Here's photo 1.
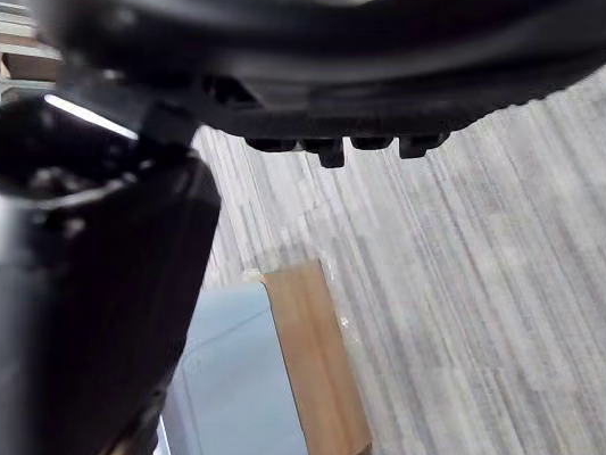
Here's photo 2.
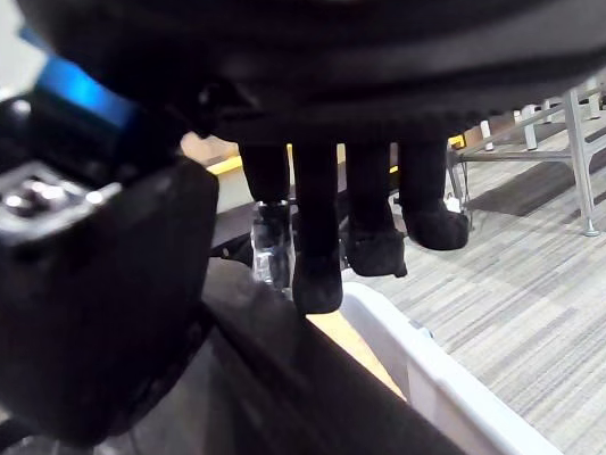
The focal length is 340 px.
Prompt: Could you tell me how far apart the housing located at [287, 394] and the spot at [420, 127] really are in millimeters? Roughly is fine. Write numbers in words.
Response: Sixty-eight millimetres

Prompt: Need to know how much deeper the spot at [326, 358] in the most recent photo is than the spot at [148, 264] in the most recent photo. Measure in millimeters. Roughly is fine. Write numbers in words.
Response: Thirty millimetres

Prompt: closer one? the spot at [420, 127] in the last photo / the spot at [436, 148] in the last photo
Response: The spot at [420, 127] in the last photo

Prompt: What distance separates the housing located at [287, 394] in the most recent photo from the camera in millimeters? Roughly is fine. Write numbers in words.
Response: Eighty-four millimetres

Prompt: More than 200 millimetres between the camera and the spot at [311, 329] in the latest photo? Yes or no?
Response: No

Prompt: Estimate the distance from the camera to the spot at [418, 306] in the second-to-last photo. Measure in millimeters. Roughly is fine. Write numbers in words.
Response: Eight hundred sixty-nine millimetres

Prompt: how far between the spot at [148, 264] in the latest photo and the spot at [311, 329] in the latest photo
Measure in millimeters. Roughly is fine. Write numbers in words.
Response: Fifty-four millimetres

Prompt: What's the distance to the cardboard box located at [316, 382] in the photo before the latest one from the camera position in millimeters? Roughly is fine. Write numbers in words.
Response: One thousand nineteen millimetres

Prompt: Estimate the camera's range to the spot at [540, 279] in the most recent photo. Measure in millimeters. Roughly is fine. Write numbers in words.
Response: One thousand sixty-three millimetres

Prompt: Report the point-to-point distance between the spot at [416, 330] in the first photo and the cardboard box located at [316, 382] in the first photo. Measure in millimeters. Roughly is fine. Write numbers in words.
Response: Three hundred forty-five millimetres

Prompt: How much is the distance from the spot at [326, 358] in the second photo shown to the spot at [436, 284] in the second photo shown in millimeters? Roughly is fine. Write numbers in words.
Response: One thousand two hundred seventy-six millimetres

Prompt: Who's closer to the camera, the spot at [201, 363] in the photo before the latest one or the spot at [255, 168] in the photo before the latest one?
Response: The spot at [201, 363] in the photo before the latest one

